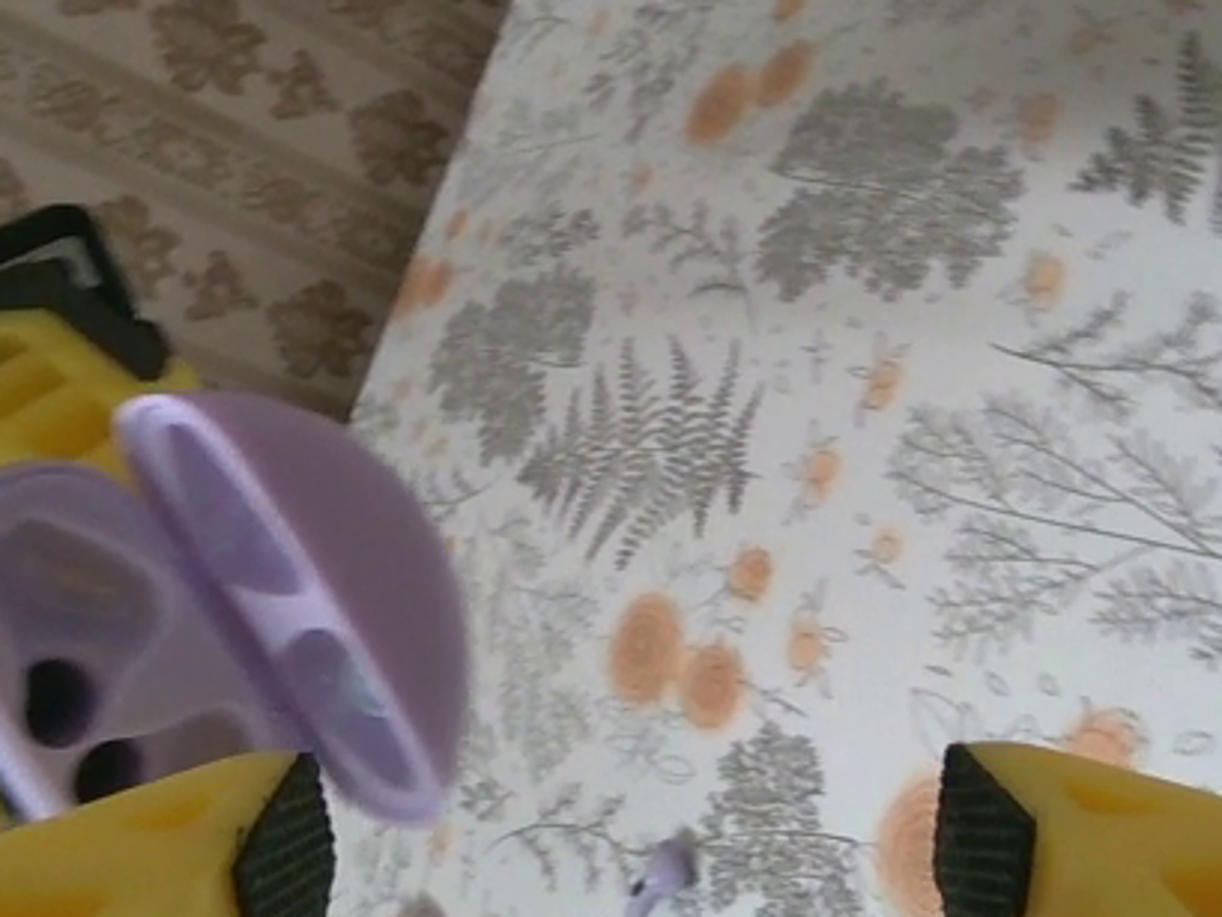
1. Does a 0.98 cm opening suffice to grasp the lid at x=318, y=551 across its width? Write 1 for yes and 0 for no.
0
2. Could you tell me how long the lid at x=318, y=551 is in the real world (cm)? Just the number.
4.1
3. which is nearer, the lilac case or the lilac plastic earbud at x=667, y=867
lilac case
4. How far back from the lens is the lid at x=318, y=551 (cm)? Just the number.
10.4
